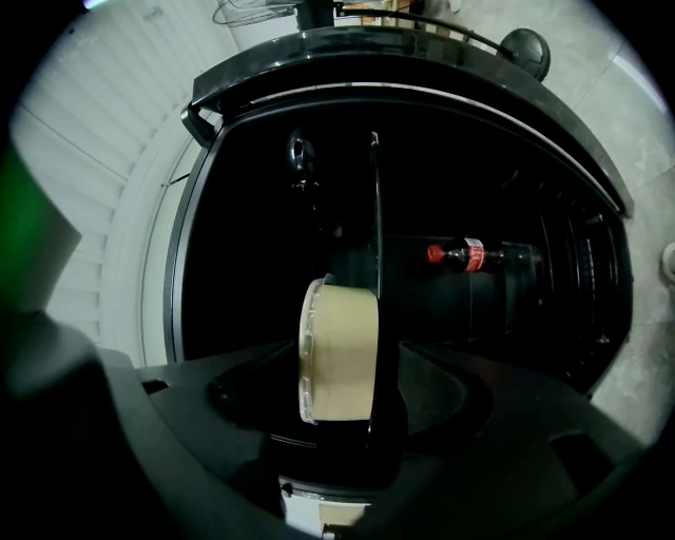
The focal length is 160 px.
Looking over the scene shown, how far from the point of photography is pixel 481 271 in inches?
9.09

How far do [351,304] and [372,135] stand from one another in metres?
0.160

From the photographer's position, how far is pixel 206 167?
0.352ft

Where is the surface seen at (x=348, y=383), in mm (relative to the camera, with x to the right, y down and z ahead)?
(5, 73, 87)

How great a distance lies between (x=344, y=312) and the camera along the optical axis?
96 millimetres

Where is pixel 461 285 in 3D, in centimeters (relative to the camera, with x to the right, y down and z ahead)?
(29.2, 4.4, 32.9)

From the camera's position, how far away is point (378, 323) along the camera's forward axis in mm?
96

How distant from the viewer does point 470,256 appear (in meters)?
0.220

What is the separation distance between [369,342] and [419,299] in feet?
0.977

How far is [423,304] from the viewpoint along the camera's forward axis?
0.337 meters

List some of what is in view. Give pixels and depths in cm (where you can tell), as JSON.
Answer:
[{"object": "cream lidded container", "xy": [338, 353], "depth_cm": 8.8}, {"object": "red-capped cola bottle", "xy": [475, 255], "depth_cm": 21.7}, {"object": "shelf", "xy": [374, 200]}]

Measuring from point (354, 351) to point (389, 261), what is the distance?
288 millimetres

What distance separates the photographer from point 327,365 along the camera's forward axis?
0.282 ft

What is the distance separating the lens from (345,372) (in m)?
0.087

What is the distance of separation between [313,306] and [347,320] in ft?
0.074
